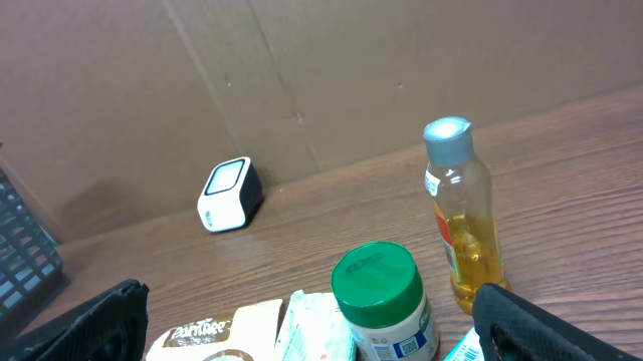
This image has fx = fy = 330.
The photo places pixel (91, 324) at a depth of 2.8 in.
In the comparison between pixel (57, 172) and pixel (270, 145), the closer to the camera is pixel (270, 145).
The distance between the camera and pixel (385, 292) comes out to 8.7 in.
Relative to the camera, pixel (283, 333) sits at a depth of 11.4 in.
The nearer to the camera, of pixel (287, 286) and pixel (73, 254), is pixel (287, 286).
The distance separating pixel (385, 292) and pixel (57, 172) is roughly 35.0 in.
